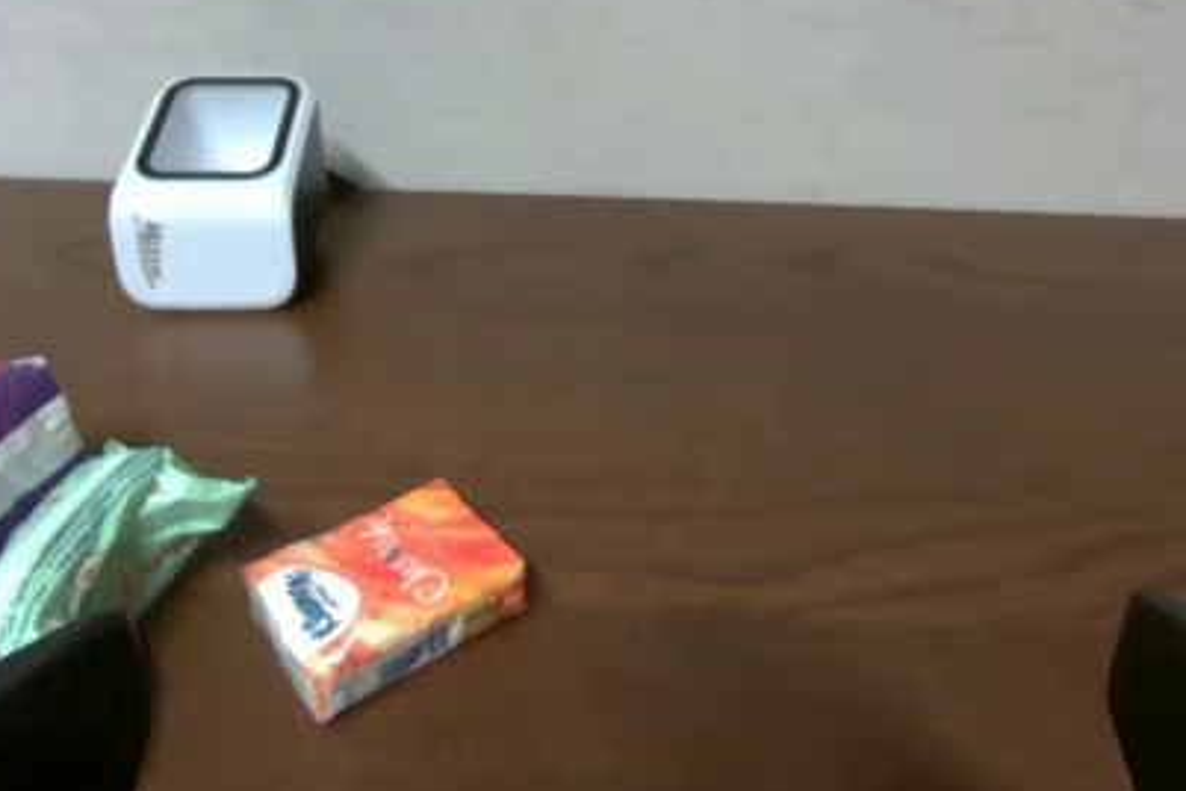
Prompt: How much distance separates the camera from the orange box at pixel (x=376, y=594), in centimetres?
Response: Close to 28.5 centimetres.

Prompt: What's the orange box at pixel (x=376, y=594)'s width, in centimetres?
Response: It measures about 7.3 centimetres.

